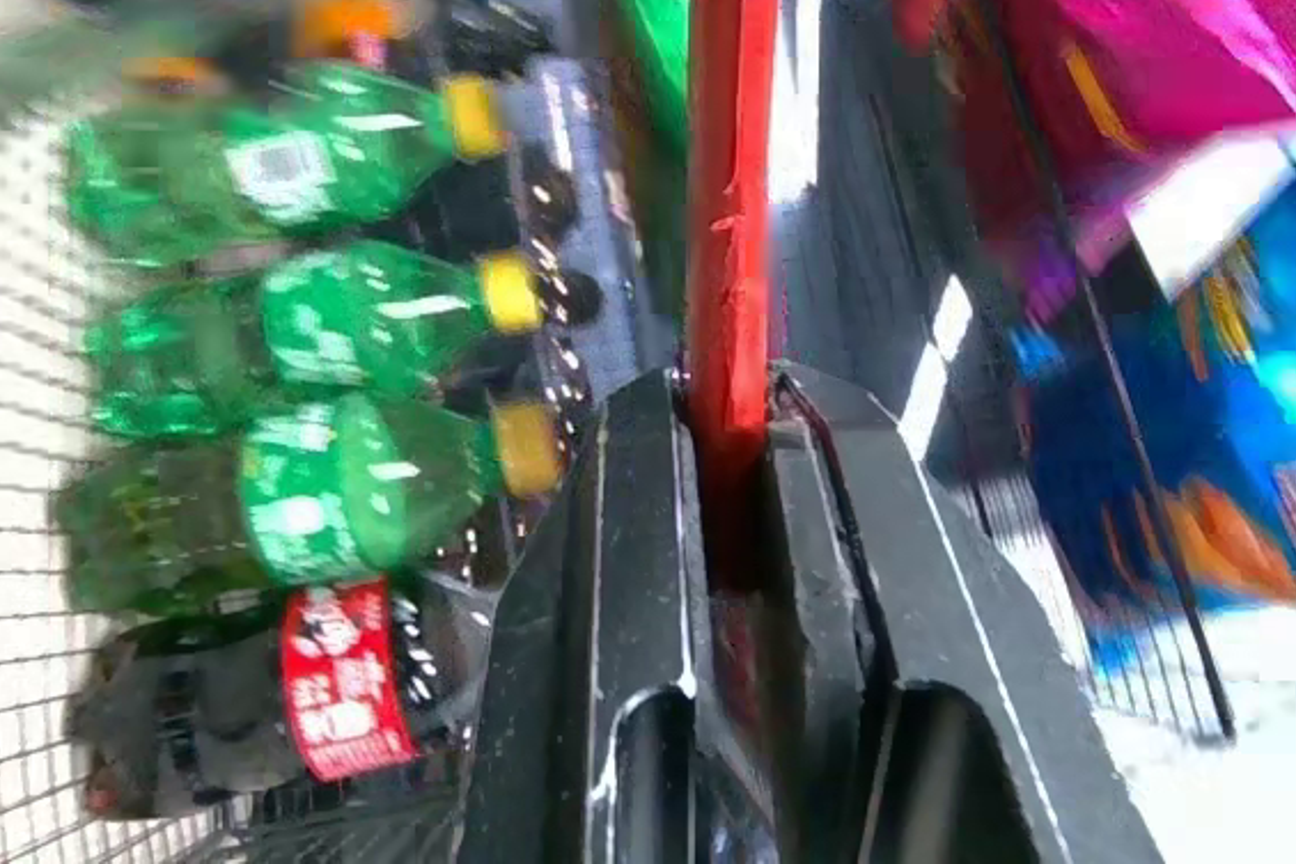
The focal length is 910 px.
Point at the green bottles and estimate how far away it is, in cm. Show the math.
Pixel: (292, 340)
Edge pixels: (98, 373), (537, 290)
Apparent span = sqrt((537 - 98)^2 + (373 - 290)^2) = 447 px
Actual span ≈ 15.2 cm
Distance = focal length * actual span / apparent span = 910 * 15.2 / 447 = 30.9 cm
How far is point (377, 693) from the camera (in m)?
0.262
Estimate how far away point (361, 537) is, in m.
0.270
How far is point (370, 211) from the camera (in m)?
0.331
